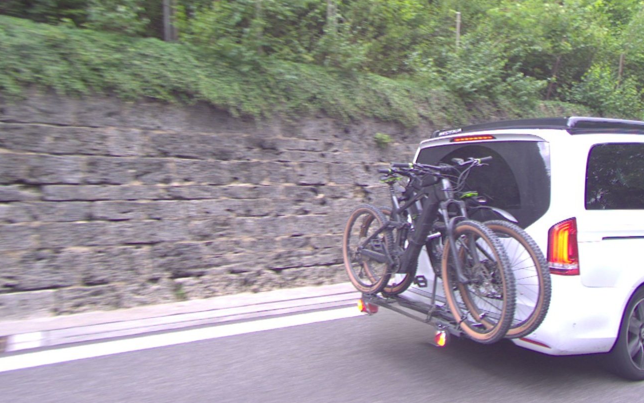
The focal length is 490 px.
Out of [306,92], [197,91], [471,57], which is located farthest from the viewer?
[471,57]

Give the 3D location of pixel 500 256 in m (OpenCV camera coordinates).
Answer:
(1.07, 0.31, 2.97)

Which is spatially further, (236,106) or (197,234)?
(236,106)

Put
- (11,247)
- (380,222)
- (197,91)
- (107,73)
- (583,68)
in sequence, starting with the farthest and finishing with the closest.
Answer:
(583,68) > (197,91) > (107,73) > (11,247) > (380,222)

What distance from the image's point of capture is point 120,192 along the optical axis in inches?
213

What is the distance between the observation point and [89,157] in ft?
17.5

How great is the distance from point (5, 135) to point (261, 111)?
2.90 m

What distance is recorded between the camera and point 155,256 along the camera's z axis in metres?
5.50

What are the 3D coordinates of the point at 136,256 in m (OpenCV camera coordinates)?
(-2.03, 0.57, 5.41)

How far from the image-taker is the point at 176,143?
5.83 m

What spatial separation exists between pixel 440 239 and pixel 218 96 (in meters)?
4.15

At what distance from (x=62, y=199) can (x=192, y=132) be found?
1613 millimetres

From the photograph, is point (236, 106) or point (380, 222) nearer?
point (380, 222)

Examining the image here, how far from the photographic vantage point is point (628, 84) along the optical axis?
12156mm

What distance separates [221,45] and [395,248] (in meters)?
4.40

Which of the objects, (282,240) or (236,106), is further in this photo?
(236,106)

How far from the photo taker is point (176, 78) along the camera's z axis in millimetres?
5910

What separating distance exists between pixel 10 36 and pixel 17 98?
0.62 meters

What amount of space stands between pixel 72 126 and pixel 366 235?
4.12 meters

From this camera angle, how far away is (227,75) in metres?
6.25

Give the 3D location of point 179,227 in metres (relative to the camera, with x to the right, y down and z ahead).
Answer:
(-1.64, 0.28, 5.65)

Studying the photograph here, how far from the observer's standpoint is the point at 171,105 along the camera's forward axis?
233 inches

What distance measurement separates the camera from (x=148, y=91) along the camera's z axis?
5.77m
